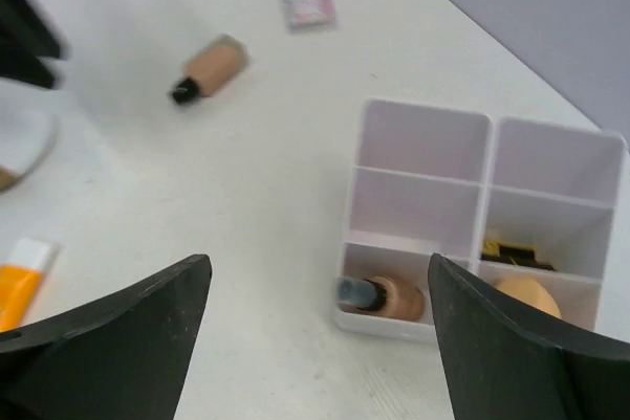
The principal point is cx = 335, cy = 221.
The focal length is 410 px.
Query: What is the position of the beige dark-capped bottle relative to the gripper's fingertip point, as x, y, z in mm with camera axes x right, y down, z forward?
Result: (47, 41, 159)
